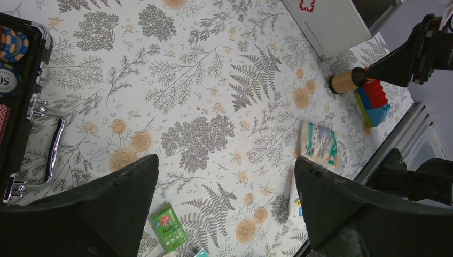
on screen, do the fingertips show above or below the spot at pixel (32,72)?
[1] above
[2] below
[2]
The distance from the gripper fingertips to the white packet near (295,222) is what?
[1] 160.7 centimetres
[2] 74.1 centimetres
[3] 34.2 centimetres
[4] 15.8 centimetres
[3]
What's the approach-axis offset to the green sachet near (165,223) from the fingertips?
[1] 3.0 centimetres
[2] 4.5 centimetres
[1]
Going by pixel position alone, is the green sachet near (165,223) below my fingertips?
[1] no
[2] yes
[2]
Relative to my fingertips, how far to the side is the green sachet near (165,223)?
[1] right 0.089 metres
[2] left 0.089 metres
[2]
